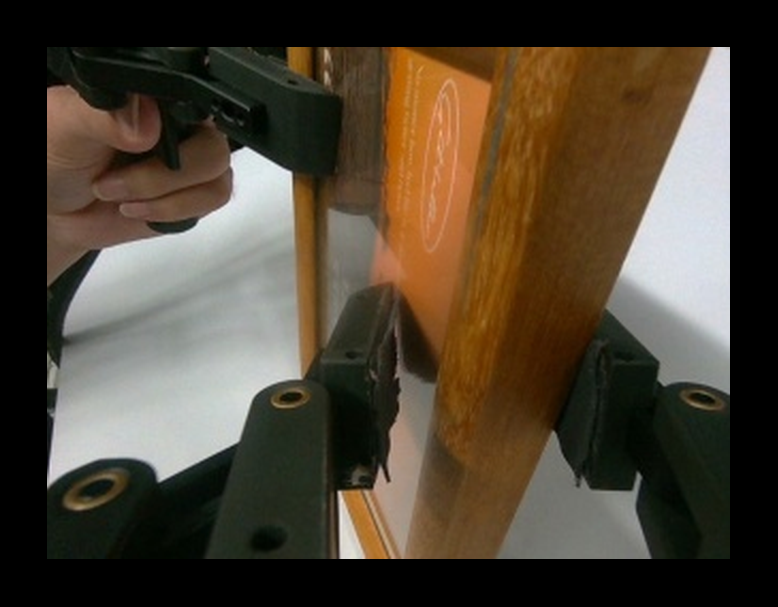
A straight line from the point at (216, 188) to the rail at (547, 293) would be 19.6cm long.
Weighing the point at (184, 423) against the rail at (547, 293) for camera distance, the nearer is the rail at (547, 293).
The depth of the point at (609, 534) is 14.6cm.
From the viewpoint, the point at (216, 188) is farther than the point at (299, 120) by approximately 9.6cm.
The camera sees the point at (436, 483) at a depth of 8.7cm.
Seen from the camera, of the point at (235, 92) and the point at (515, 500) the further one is the point at (235, 92).
